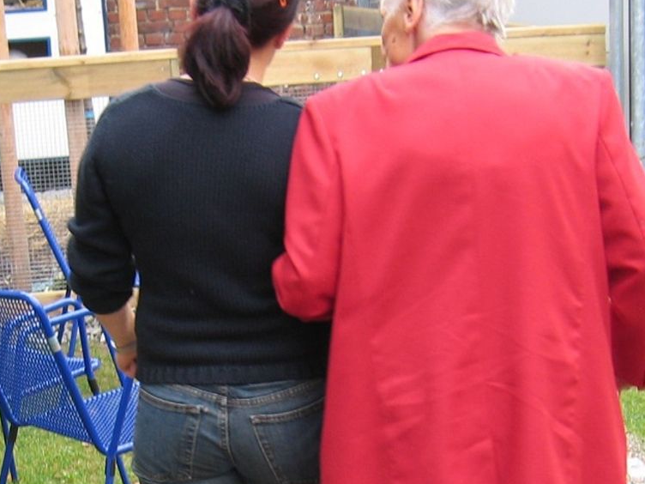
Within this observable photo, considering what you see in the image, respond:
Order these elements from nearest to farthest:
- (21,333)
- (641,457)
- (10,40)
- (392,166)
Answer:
(392,166), (21,333), (641,457), (10,40)

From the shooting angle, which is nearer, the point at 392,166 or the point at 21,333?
the point at 392,166

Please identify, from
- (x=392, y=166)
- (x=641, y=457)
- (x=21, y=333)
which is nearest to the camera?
(x=392, y=166)

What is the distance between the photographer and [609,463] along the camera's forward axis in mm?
2211

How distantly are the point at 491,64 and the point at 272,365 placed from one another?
0.59 metres

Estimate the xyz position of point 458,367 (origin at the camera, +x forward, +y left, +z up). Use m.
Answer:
(2.12, -0.21, -0.19)

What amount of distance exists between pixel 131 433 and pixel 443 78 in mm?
1755

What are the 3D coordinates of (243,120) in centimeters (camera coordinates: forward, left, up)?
(217, 13, 19)

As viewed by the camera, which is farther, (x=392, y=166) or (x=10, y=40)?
(x=10, y=40)

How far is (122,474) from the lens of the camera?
3.94m

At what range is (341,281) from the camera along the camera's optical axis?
2.12 metres

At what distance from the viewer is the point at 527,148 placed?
207cm

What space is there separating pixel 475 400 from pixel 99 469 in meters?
2.72

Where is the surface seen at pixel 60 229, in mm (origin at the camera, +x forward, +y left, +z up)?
(6074, 1163, 55)

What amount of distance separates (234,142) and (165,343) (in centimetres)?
36

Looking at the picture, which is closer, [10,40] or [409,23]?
[409,23]

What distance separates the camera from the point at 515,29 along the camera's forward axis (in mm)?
6344

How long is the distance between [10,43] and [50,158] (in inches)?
148

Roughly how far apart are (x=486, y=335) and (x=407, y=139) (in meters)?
0.33

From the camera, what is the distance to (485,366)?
213 centimetres

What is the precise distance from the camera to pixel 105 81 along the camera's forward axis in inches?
236

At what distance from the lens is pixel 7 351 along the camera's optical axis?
11.6ft

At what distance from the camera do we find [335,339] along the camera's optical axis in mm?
2144
